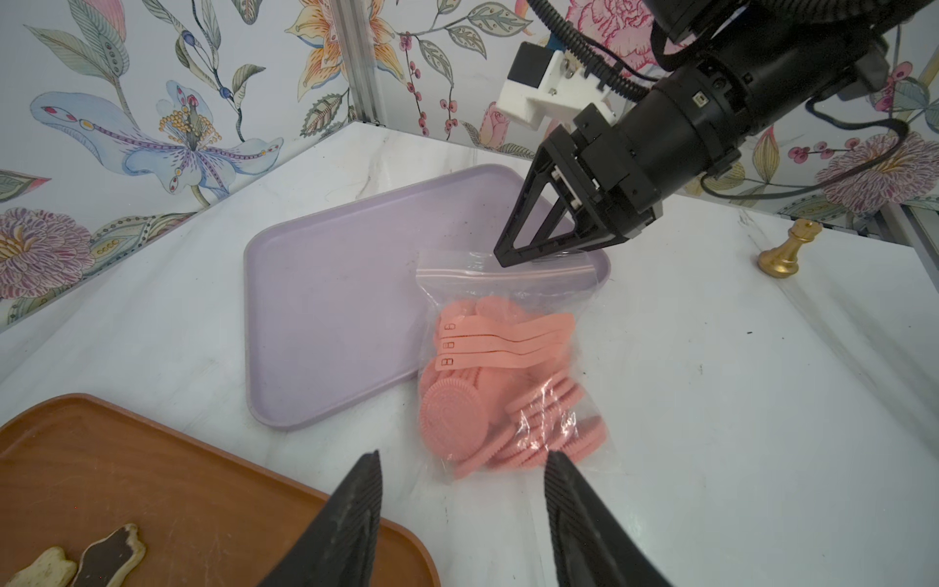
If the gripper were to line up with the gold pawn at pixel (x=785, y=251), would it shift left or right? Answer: right
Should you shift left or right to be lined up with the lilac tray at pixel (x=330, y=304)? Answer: left
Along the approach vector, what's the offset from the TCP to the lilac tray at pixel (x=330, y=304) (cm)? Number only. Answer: 18.6
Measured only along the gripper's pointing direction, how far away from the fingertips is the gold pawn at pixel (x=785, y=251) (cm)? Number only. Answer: 20.7
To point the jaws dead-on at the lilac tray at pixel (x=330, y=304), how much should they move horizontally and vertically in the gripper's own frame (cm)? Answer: left by 11.6, down by 5.5
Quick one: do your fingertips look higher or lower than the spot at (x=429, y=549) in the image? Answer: higher
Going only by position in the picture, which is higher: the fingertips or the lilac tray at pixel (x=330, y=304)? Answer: the lilac tray at pixel (x=330, y=304)
